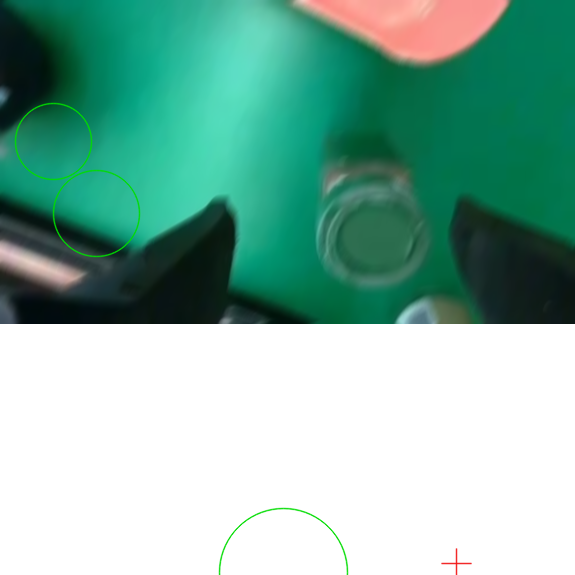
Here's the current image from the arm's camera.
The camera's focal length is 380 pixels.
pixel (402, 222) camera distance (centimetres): 14.1
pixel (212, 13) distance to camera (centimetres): 22.2
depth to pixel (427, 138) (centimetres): 23.7
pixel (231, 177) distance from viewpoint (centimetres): 25.5
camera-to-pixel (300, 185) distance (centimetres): 25.4
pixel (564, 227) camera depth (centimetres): 25.0
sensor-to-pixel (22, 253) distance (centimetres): 27.2
